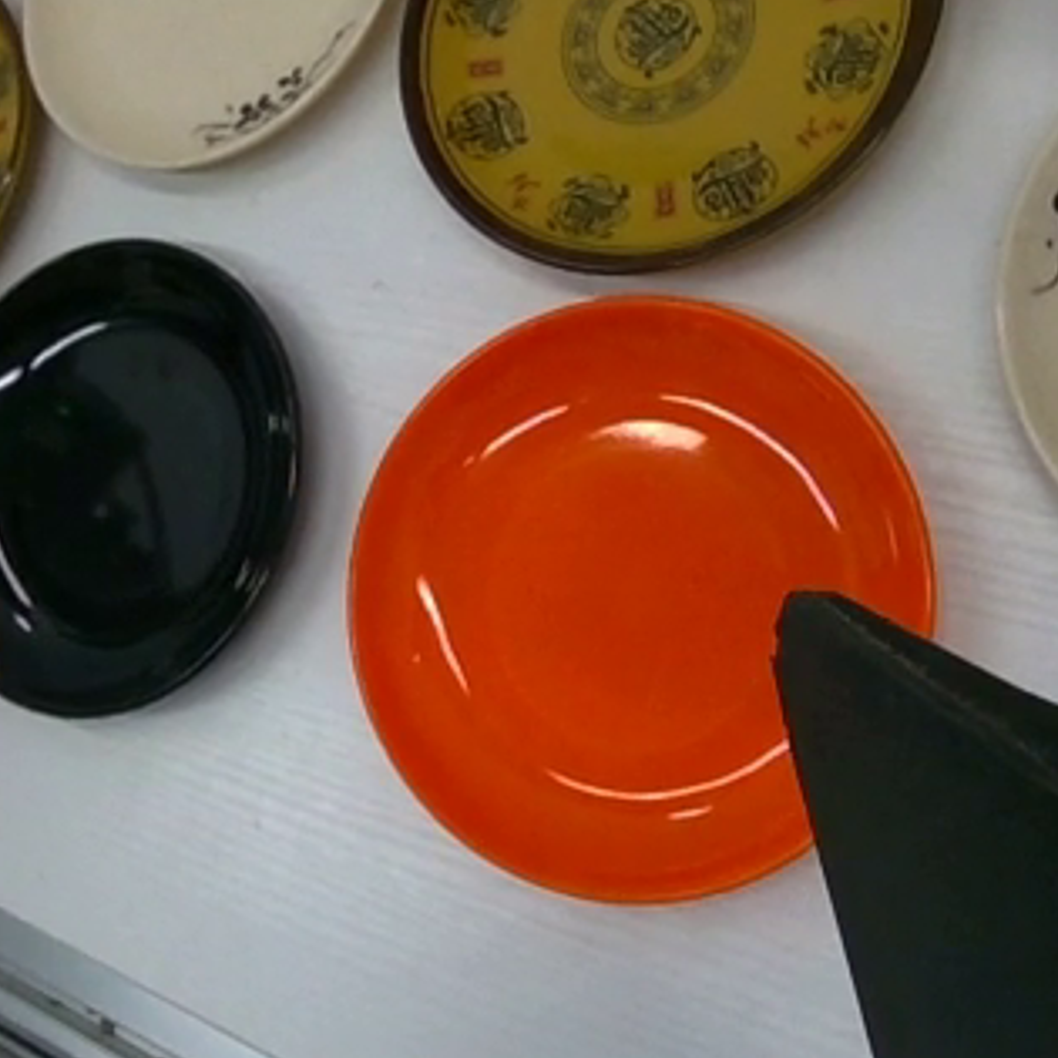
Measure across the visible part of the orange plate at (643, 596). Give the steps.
Actual size ≈ 14.9 cm
Edge pixels: (480, 854), (778, 331)
Apparent size = √((778 − 480)² + (854 − 331)²) = 602 px
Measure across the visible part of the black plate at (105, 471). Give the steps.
Actual size ≈ 14.7 cm
Edge pixels: (107, 243), (107, 713)
Apparent size = 713 − 243 = 470 px
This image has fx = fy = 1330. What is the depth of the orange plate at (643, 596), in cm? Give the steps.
Depth = focal length × actual size ÷ apparent size = 1330 × 14.9 ÷ 602 = 32.9 cm
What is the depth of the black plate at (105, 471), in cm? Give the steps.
Depth = focal length × actual size ÷ apparent size = 1330 × 14.7 ÷ 470 = 41.6 cm
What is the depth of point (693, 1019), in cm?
31.3
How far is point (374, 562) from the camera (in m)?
0.361
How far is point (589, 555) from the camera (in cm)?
34.4
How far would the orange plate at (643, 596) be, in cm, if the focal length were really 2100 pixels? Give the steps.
Depth = focal length × actual size ÷ apparent size = 2100 × 14.9 ÷ 602 = 52.0 cm
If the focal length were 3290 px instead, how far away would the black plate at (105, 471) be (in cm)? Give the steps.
Depth = focal length × actual size ÷ apparent size = 3290 × 14.7 ÷ 470 = 102.9 cm
